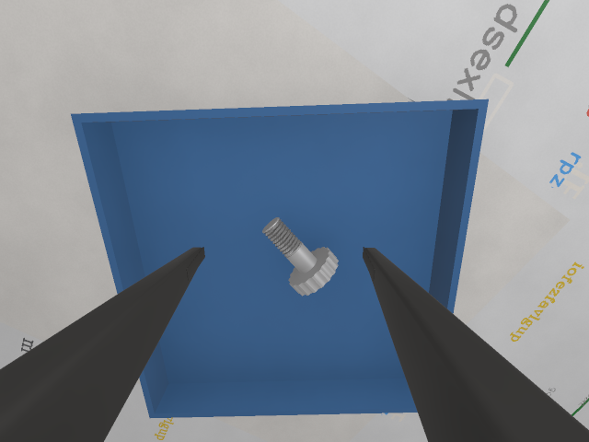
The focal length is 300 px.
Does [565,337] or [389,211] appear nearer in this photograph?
[389,211]

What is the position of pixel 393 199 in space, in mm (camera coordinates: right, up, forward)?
(55, 12, 166)

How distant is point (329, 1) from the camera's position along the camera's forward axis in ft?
0.455

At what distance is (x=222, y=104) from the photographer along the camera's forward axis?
0.502 ft

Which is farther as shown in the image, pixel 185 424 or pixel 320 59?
pixel 185 424

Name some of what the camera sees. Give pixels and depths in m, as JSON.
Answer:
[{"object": "tray", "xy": [242, 276], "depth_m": 0.182}, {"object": "bolt", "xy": [302, 259], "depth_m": 0.156}]

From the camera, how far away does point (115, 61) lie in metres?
0.147

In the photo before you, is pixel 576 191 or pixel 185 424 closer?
pixel 576 191

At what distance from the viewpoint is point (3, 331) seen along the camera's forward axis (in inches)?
7.86

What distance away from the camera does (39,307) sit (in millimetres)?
193

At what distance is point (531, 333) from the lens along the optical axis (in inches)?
7.84

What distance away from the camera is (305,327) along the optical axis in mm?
194

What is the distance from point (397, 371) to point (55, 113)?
0.256m

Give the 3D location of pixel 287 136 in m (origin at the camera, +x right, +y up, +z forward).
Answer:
(-0.004, 0.044, 0.155)

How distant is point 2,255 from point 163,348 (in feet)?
0.366

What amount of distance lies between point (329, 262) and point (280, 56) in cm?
10.5

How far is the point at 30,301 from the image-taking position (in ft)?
0.629

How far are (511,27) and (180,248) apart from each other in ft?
0.668
